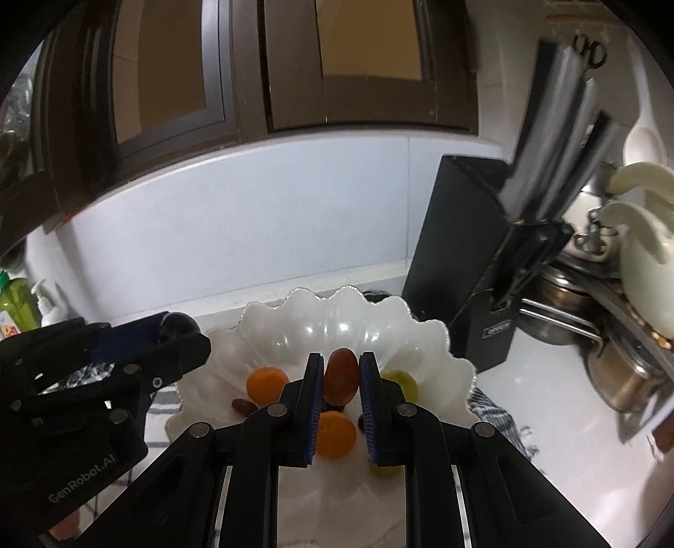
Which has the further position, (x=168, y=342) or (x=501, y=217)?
(x=501, y=217)

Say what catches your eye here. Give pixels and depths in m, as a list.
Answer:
- white bowl (345, 320): 0.315 m
- reddish fruit (341, 375): 0.117 m

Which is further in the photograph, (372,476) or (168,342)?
(372,476)

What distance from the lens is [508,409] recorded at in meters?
0.227

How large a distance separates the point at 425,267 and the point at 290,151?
0.210 m

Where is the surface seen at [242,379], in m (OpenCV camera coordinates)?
(-0.113, 0.102, 0.272)

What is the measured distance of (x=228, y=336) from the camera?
0.916ft

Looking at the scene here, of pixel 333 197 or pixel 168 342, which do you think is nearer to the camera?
pixel 168 342

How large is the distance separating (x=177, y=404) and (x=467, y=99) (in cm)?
64.7

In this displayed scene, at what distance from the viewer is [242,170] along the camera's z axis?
0.269 m

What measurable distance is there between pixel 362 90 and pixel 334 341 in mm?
356

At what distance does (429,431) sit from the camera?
0.221 feet

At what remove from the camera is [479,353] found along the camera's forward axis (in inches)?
10.04

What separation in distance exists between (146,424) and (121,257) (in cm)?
23.4

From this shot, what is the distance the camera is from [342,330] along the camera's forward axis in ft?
1.033

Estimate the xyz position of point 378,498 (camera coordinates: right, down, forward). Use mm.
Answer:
(31, 172, 163)

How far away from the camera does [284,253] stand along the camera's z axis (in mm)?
344

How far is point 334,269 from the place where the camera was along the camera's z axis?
14.92 inches
